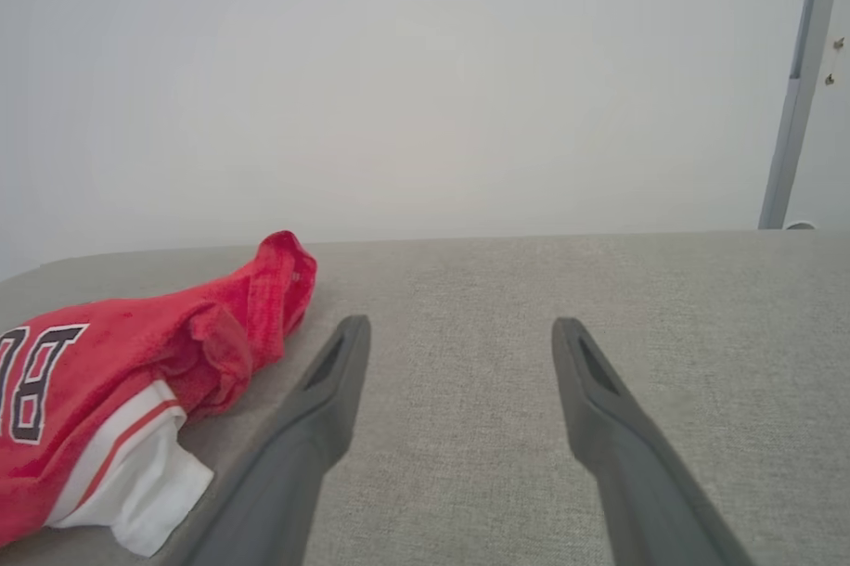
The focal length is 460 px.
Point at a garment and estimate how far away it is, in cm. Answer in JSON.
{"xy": [47, 399], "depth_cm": 21.3}
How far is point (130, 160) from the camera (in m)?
0.65
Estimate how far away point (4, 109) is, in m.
0.65
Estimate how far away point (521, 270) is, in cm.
36.7
